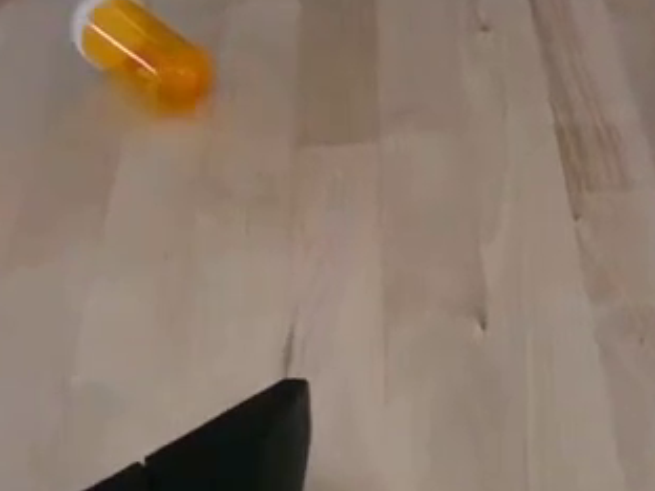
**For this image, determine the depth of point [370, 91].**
41.0cm

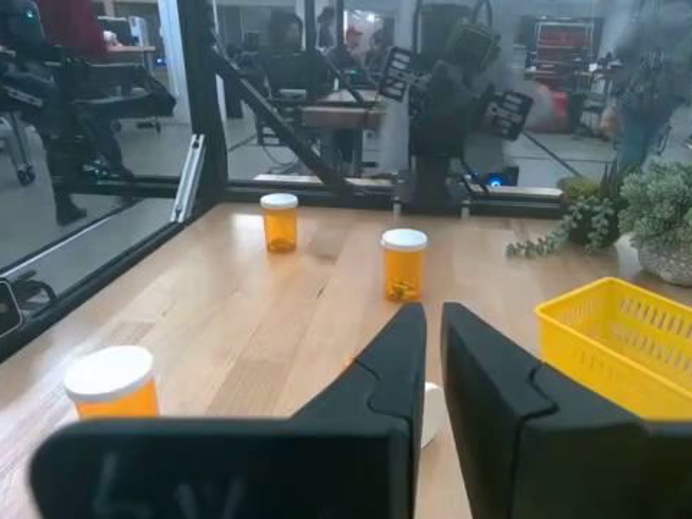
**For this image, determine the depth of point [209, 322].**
44.3cm

